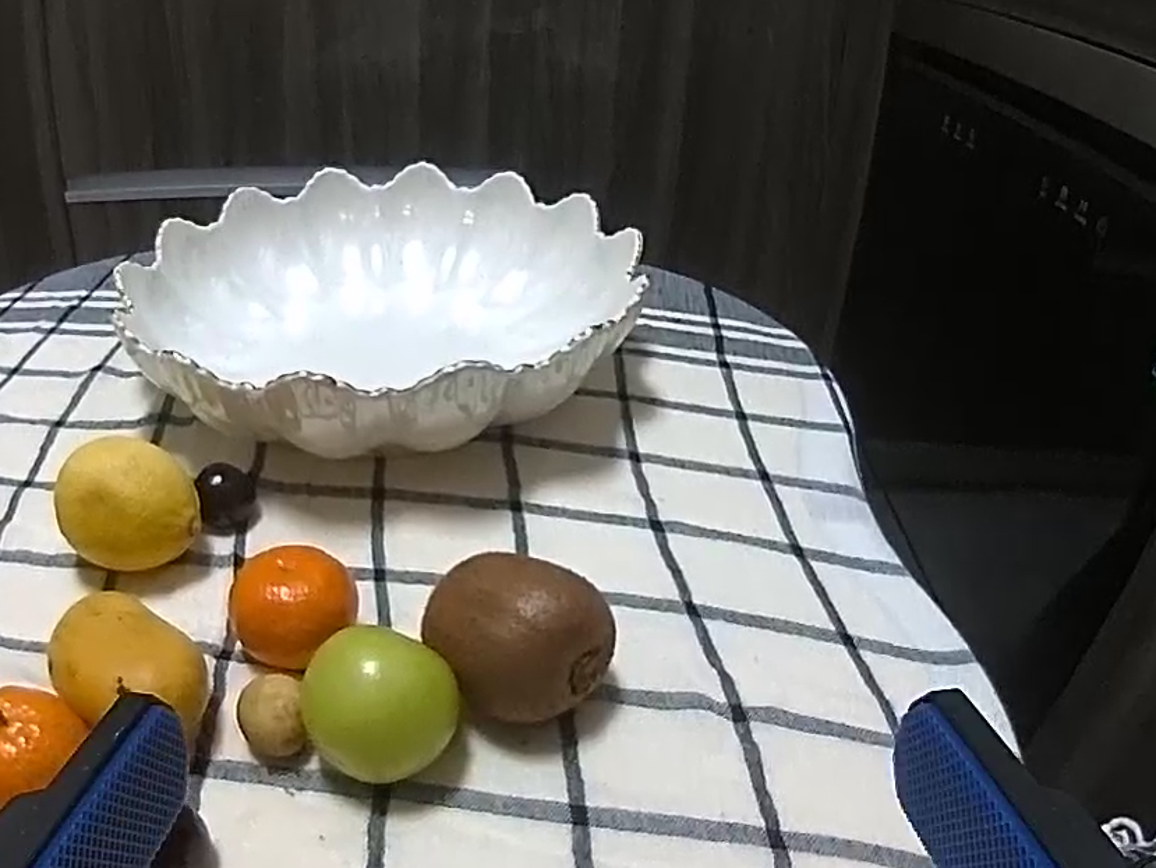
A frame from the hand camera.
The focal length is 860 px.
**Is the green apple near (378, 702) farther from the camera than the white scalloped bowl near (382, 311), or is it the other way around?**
The white scalloped bowl

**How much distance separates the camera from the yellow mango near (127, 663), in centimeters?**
~24.2 cm

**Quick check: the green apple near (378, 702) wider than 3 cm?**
Yes

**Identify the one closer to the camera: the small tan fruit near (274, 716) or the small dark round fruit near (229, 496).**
The small tan fruit

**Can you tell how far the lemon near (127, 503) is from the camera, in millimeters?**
~303 mm

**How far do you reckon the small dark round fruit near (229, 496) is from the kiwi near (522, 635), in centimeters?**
~16.3 cm

